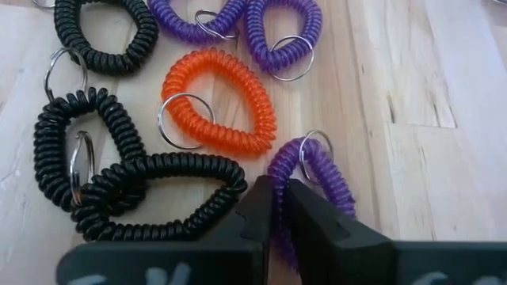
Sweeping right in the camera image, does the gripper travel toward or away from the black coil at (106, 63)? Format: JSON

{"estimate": "away from"}

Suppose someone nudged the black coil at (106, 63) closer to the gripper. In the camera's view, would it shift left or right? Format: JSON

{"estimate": "right"}

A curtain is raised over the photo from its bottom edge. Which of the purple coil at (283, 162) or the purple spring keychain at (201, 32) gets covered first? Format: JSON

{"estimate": "the purple coil"}

